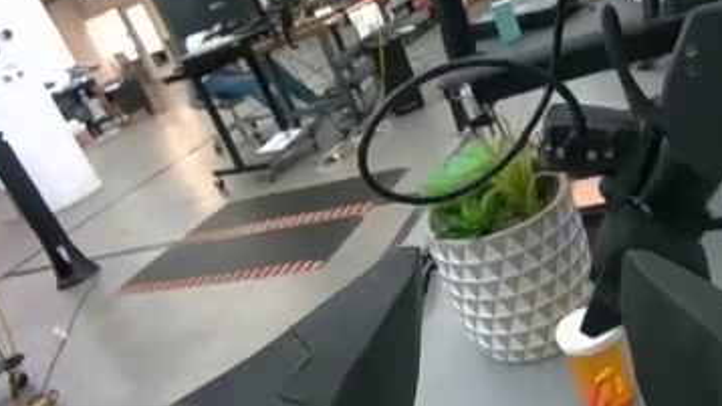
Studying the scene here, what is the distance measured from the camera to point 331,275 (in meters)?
2.72

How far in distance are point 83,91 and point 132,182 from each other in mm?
854

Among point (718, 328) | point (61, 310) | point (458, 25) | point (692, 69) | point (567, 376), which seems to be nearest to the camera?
point (718, 328)

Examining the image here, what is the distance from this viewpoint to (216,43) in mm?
3813

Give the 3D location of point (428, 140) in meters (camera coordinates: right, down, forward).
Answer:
(0.382, -0.347, 3.594)

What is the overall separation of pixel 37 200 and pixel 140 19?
7.156 feet

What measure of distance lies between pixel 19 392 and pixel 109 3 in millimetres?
3574

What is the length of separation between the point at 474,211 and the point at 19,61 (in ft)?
16.86

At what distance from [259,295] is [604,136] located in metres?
2.57

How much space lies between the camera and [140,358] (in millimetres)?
2779

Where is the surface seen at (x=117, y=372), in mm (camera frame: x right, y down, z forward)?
(-923, 652, 2753)

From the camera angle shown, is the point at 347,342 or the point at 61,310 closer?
the point at 347,342

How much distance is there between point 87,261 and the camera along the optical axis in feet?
13.18

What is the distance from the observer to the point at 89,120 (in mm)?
5678

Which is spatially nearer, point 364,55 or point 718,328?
point 718,328

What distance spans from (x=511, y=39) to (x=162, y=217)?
3.79 metres

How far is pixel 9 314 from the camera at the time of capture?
3897mm

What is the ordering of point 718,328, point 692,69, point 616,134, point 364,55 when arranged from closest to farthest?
point 718,328, point 692,69, point 616,134, point 364,55

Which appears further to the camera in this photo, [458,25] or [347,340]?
[458,25]

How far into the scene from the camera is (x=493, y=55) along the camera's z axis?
93.0cm

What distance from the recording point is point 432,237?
0.53m

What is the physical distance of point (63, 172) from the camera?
514.0 centimetres

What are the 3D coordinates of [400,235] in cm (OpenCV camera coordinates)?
(17.5, 13.3, 277.2)
